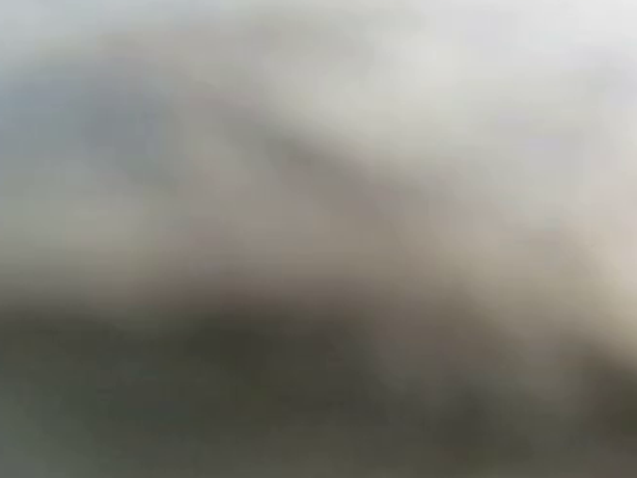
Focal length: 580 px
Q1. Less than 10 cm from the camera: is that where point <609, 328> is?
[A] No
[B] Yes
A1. [B] Yes

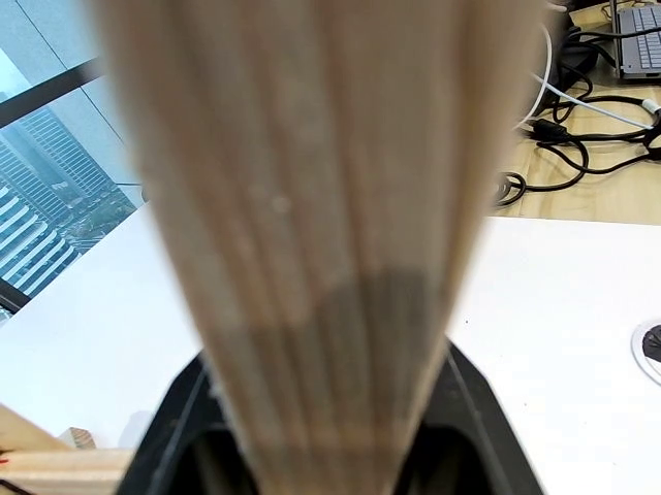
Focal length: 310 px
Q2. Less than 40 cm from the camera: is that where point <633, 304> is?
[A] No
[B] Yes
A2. [B] Yes

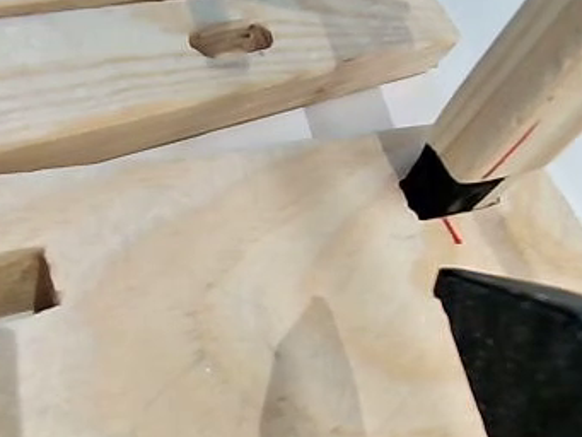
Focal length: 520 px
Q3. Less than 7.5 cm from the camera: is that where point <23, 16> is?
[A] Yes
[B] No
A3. [B] No

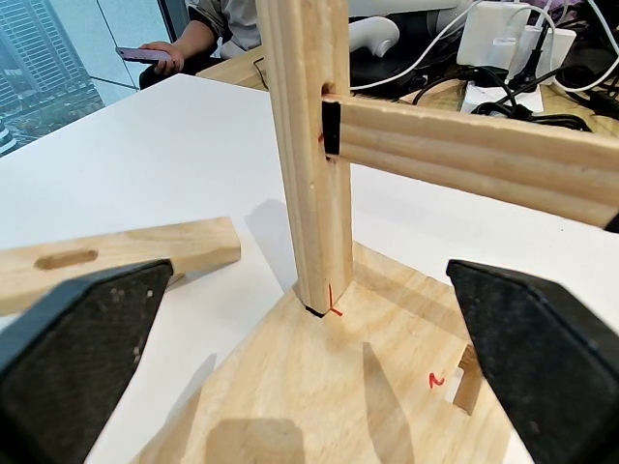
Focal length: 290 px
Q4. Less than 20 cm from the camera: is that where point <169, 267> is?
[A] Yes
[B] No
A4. [A] Yes

